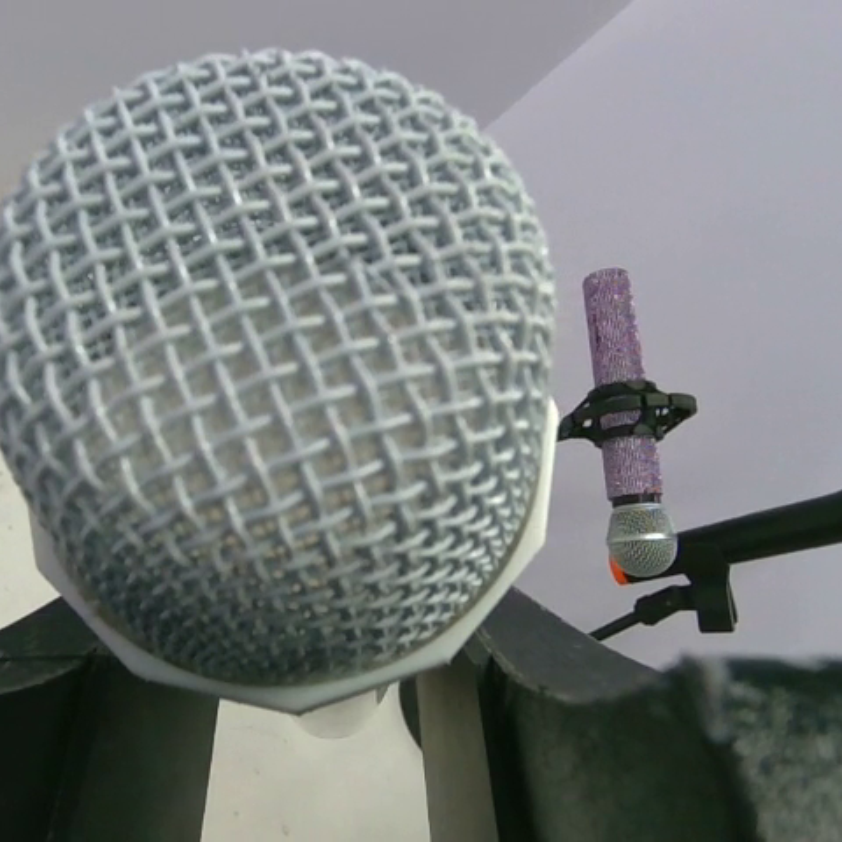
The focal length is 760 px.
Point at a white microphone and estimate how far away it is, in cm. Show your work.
Location: (260, 311)
Opposite edges: (10, 465), (554, 284)
Size in pixels = √((554 - 10)² + (465 - 284)²) = 573 px
Physical size ≈ 5.1 cm
Depth = focal length × physical size / size in pixels = 760 × 5.1 / 573 = 6.8 cm
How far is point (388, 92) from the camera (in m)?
0.066
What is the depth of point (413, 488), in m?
0.063
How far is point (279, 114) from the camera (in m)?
0.064
